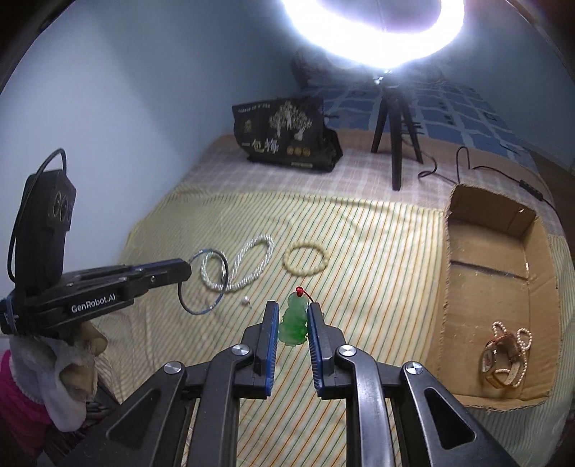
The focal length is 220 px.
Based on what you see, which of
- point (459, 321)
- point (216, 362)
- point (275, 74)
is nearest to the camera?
point (216, 362)

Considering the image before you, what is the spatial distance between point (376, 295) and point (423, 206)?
17.5 centimetres

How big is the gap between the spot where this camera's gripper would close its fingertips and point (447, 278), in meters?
0.154

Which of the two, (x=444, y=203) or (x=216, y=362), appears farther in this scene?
(x=444, y=203)

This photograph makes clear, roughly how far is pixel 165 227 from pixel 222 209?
0.494 ft

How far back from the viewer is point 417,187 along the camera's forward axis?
331mm

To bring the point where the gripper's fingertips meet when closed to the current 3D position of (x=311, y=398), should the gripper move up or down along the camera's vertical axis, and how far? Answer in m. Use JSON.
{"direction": "down", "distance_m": 0.121}

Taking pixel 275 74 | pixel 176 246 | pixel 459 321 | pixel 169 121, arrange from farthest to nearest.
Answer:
pixel 275 74
pixel 169 121
pixel 176 246
pixel 459 321

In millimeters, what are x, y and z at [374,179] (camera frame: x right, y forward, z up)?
(154, 367, 129)

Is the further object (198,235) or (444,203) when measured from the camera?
(198,235)

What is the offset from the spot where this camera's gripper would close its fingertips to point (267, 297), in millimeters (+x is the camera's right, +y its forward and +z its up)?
(-30, 154, -26)

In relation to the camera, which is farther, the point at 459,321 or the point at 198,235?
the point at 198,235

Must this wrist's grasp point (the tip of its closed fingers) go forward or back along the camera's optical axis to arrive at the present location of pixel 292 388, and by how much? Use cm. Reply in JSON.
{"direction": "forward", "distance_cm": 7.9}

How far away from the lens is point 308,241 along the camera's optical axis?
314 mm

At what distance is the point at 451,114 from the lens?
0.513m

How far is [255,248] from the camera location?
34.1cm

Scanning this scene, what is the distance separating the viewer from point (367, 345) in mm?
215

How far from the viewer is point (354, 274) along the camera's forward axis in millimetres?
270

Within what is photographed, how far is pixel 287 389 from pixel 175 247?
32.6cm

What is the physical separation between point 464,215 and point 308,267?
9.86 inches

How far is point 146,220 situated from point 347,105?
74.6cm

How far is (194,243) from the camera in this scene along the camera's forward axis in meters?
0.381

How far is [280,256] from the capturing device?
319mm

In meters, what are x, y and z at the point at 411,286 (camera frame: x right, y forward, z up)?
(0.147, 0.236, -0.044)

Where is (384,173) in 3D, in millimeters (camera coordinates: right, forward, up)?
(178, 371, 144)

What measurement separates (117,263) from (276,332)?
0.541 m

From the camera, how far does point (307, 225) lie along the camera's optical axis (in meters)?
0.338
